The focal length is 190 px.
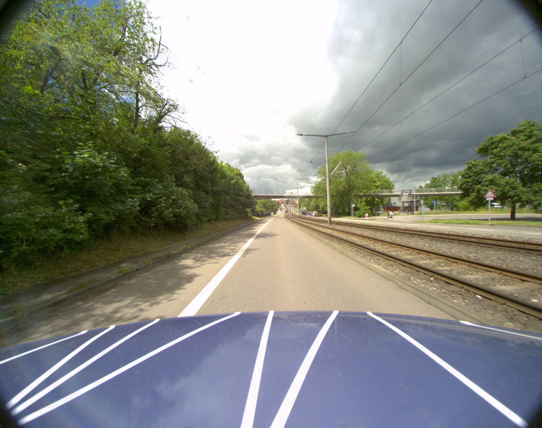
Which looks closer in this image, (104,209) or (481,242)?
(104,209)

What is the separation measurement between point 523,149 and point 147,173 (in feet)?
120

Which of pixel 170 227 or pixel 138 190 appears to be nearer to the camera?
pixel 138 190

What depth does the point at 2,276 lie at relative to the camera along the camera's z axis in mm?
4185

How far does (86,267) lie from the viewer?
5.63 m

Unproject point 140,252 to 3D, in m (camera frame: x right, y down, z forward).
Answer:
(-5.42, 1.50, 7.84)

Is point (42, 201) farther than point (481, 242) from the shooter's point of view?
No

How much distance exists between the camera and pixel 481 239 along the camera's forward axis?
28.9 feet

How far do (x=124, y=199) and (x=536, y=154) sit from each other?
36607mm

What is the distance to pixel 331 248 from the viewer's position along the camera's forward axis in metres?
8.23

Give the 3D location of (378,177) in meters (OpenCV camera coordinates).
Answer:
(40.50, -14.76, 72.25)

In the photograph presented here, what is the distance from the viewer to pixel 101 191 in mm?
5836

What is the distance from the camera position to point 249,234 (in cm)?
1594

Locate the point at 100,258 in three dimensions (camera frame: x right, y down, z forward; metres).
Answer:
(-5.72, 1.41, 6.33)

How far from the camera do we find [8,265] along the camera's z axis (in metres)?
4.15

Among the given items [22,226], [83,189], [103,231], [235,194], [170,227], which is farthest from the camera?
[235,194]

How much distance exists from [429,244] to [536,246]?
116 inches

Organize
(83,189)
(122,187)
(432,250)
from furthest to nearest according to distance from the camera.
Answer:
(122,187) > (432,250) > (83,189)

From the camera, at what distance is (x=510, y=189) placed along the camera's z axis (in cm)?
2119

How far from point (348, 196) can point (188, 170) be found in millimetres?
45259

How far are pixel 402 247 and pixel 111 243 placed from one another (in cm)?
1138

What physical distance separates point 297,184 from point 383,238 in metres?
41.3

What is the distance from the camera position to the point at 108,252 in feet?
22.3
